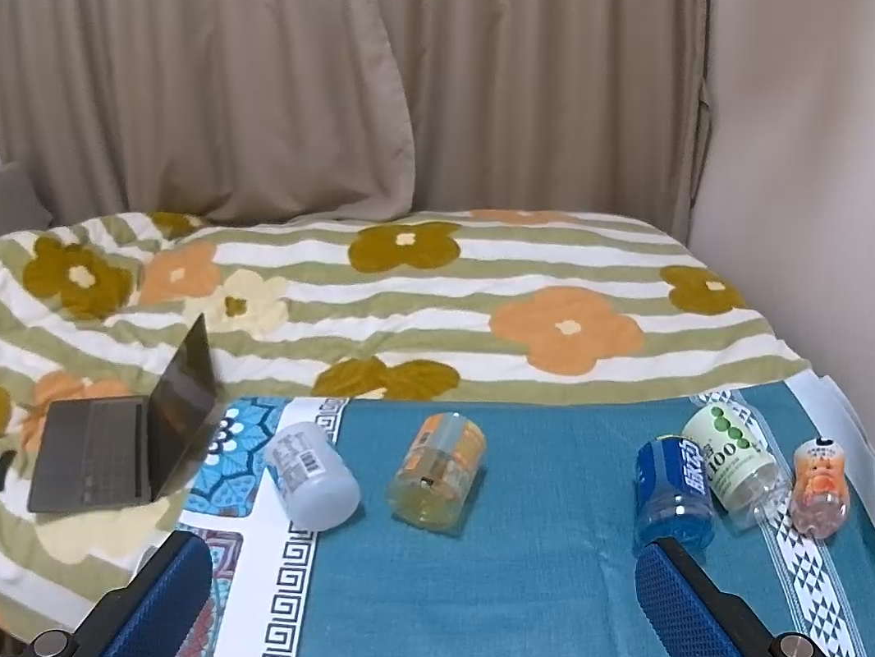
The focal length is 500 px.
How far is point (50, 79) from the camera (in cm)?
101.2
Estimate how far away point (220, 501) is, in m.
0.431
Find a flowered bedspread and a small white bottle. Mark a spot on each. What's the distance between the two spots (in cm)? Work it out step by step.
Flowered bedspread: at (464, 306), depth ≈ 99.0 cm
Small white bottle: at (318, 488), depth ≈ 37.7 cm
Offset across the image ≈ 29.6 cm
Depth offset = 99.0 − 37.7 = 61.3 cm
Total distance = √(offset across the image² + depth offset²) = √(29.6² + 61.3²) = 68.1 cm
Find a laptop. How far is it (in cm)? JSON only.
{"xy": [108, 451], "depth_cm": 72.0}
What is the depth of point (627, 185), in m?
1.381
